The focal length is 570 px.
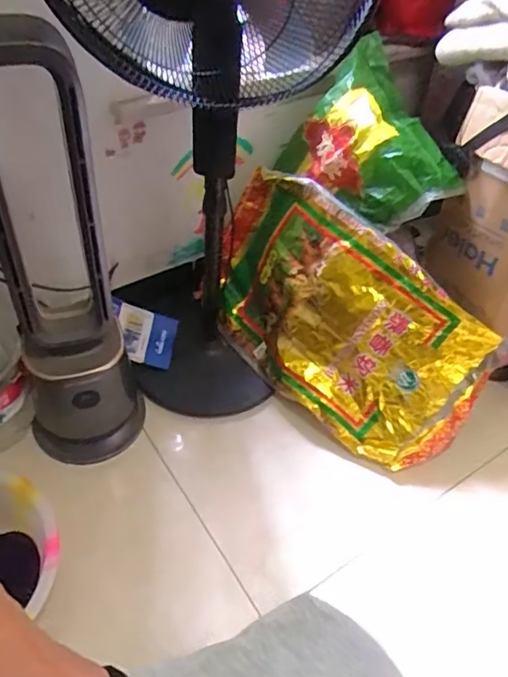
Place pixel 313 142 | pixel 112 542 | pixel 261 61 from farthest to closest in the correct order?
pixel 313 142, pixel 112 542, pixel 261 61

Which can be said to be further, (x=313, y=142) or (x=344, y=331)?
(x=313, y=142)

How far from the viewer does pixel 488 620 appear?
105.2 cm

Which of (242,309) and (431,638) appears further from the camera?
(242,309)

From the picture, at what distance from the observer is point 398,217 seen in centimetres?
120.1

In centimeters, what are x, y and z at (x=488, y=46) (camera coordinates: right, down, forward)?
(47.4, -59.0, 114.5)

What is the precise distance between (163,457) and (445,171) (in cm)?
84.3

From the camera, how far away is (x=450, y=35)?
1.163 meters

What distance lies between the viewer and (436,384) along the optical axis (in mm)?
1226

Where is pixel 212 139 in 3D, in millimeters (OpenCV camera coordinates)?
(-66, -317, 895)

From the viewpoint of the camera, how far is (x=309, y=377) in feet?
4.266

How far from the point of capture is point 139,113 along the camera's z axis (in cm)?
112.3

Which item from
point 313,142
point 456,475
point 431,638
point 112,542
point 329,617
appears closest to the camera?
point 329,617

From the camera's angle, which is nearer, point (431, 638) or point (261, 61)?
point (261, 61)

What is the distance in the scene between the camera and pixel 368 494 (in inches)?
47.41

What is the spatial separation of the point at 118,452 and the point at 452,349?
746mm

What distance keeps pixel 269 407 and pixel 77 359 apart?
1.565ft

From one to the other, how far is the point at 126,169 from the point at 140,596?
87.9 centimetres

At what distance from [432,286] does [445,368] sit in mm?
175

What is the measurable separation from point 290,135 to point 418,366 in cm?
65.4

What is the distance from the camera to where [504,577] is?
3.671ft

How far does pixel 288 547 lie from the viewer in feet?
3.738

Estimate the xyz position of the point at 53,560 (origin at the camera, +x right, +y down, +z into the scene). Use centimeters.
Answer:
(-33.5, 37.0, 95.6)
